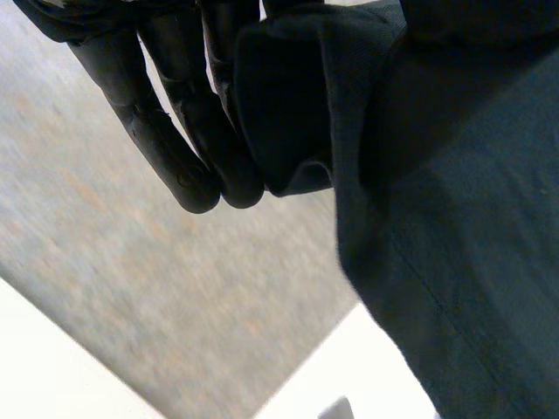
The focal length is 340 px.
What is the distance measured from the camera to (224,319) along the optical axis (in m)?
0.740

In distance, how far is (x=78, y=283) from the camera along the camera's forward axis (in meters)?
0.679

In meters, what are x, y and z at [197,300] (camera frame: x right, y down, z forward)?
(-0.175, 0.188, 0.728)

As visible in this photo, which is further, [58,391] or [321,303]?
[321,303]

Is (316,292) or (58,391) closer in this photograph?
(58,391)

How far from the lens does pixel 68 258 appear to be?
674 mm

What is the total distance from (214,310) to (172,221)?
21.0 cm

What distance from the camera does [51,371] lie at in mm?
595

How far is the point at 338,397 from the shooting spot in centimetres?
59.3

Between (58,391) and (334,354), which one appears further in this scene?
(334,354)

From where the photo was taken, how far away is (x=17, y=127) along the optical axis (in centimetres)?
65.3

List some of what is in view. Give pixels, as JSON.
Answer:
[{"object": "garment", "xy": [288, 114]}]

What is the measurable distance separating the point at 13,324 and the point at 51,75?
47.1 centimetres

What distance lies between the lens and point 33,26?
65.7 centimetres

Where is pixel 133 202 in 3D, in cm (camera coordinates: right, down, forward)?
(-30.0, -1.9, 69.8)

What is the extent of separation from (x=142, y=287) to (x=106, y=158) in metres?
0.273

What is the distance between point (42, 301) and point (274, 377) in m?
0.504

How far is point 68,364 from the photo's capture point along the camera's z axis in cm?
63.3
